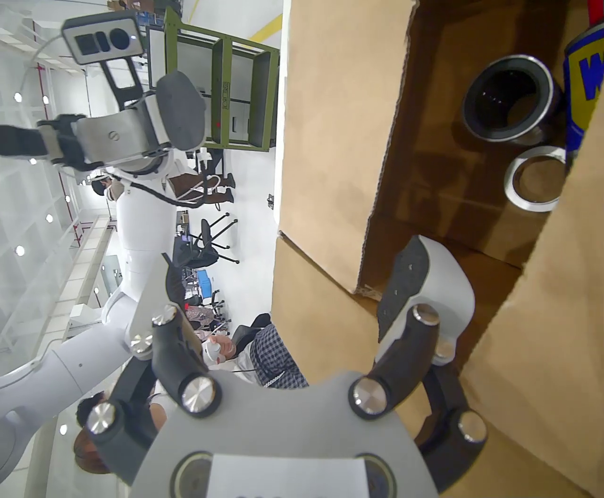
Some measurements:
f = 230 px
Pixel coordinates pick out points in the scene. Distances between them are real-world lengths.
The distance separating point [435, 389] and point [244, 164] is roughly 2.644 m.
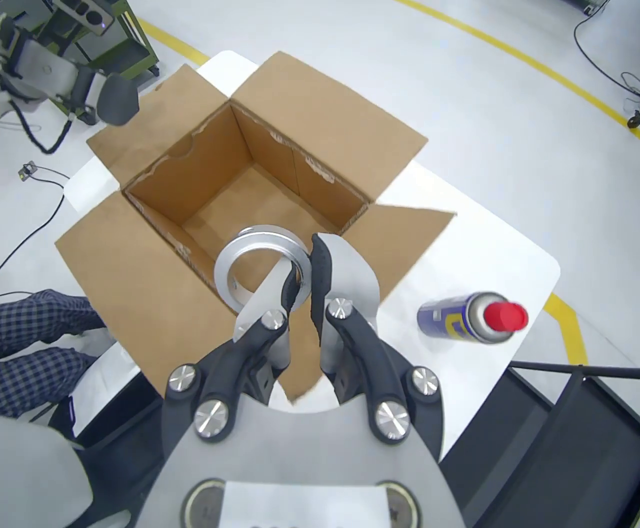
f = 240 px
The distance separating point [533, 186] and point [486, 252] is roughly 1.184 m.
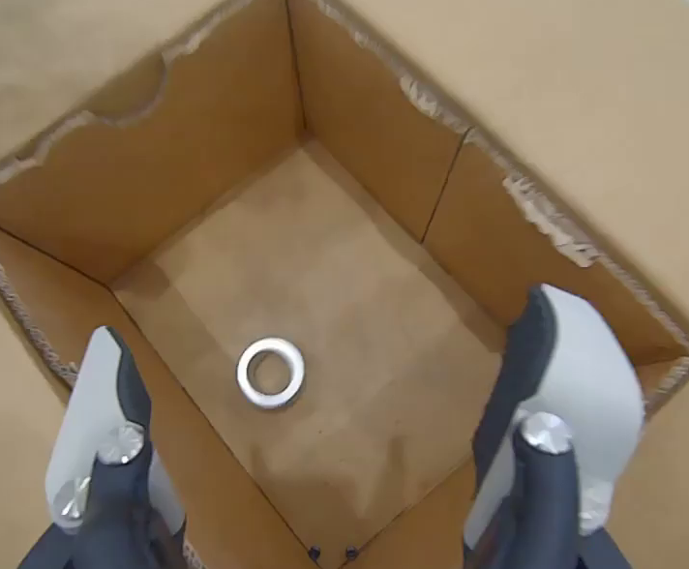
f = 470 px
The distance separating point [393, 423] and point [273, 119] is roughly 0.249 m.
